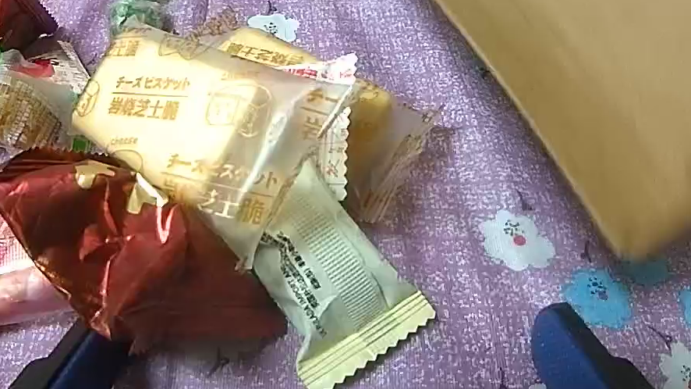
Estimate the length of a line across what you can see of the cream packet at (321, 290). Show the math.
Real size ≈ 3.9 cm
Edges: (268, 226), (377, 357)
Size in the image = √((377 − 268)² + (357 − 226)²) = 170 px
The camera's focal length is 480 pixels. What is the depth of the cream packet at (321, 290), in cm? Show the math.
Distance from the camera = focal length × real size / size in the image = 480 × 3.9 / 170 = 11.0 cm
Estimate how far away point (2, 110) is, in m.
0.118
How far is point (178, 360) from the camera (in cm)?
10.6
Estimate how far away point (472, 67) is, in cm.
16.3
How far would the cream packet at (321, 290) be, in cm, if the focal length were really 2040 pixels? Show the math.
Distance from the camera = focal length × real size / size in the image = 2040 × 3.9 / 170 = 46.8 cm
